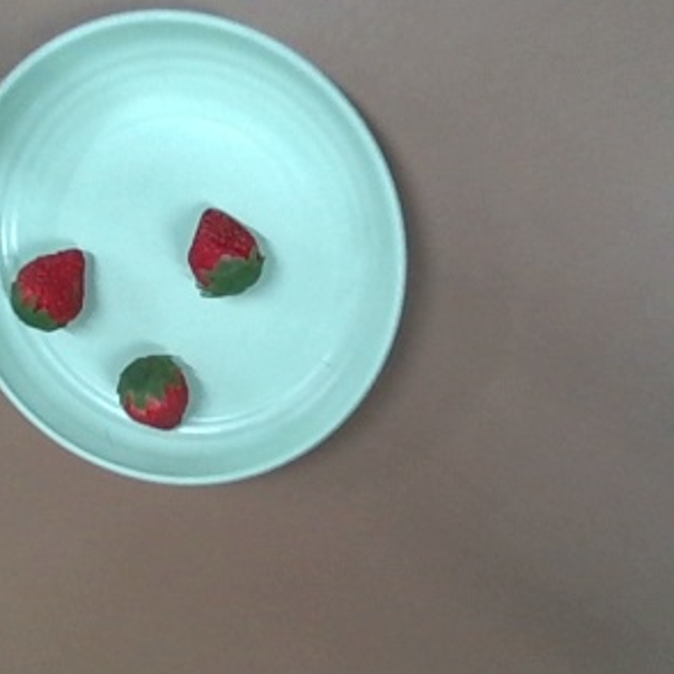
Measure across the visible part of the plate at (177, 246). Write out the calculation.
Physical size ≈ 20.0 cm
Edges: (176, 12), (176, 482)
Size in pixels = 482 - 12 = 470 px
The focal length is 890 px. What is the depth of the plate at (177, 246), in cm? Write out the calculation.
Depth = focal length * physical size / size in pixels = 890 * 20.0 / 470 = 37.9 cm
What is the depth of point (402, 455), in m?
0.407
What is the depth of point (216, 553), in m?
0.443
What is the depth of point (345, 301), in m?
0.381
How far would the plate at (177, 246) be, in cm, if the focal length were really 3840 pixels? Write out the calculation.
Depth = focal length * physical size / size in pixels = 3840 * 20.0 / 470 = 163.4 cm
